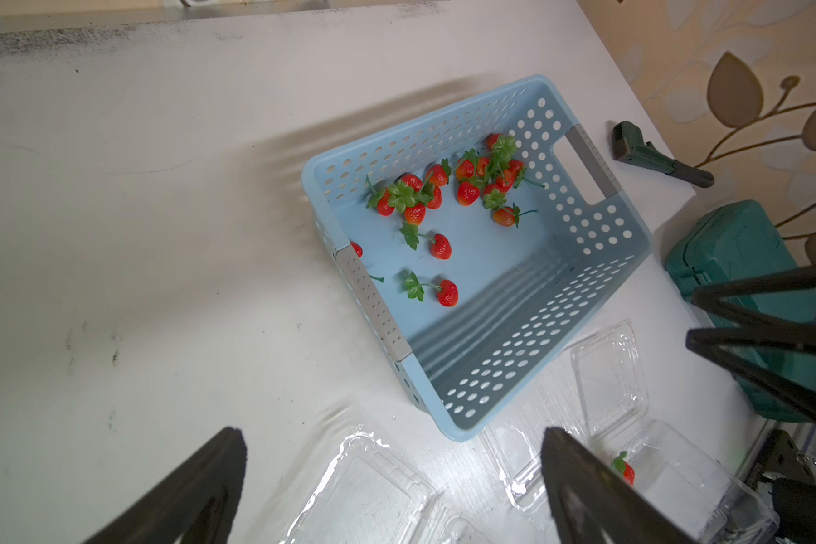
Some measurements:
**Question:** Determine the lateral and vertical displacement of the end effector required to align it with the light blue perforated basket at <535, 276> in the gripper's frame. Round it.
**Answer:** 7 in to the right / 3 in down.

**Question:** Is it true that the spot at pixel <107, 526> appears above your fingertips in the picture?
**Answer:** Nope.

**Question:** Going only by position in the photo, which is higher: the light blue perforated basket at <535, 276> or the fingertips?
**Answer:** The light blue perforated basket at <535, 276>.

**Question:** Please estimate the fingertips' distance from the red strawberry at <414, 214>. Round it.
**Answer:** 9 in.

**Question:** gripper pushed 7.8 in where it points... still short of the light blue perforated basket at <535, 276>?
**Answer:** Yep.

